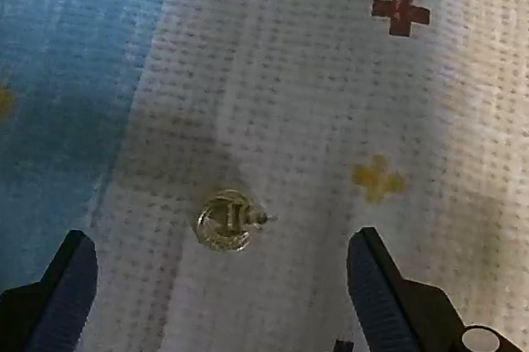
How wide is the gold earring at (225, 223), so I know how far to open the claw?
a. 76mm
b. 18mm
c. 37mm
b.
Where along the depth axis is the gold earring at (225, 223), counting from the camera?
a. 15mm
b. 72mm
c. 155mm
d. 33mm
c.
